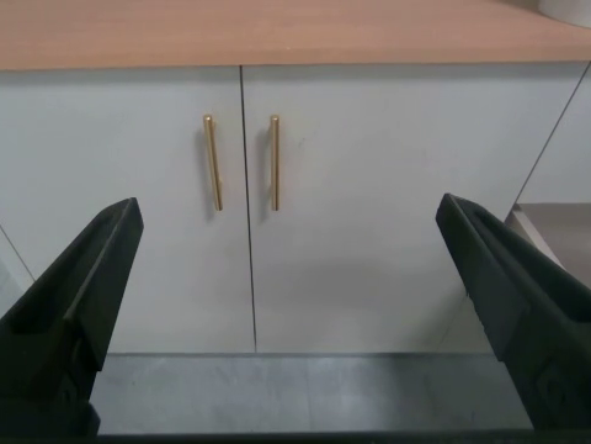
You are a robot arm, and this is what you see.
how far is the white cabinet doors located at x=387, y=196 from the surface at x=389, y=378 in real life
Measure in centimetres. Digits only.
60.1
distance camera the surface at x=148, y=416
Measure in centimetres. Digits only.
93.5
what is distance of the white cabinet doors located at x=387, y=196 to the camera
Measure in centimetres. Digits only.
62.9
What's the depth to the surface at x=303, y=398, in centimetres? Digits only.
98.9
Need depth of the surface at x=301, y=237 from the camera. Measure in centimetres. Digits only.
68.1
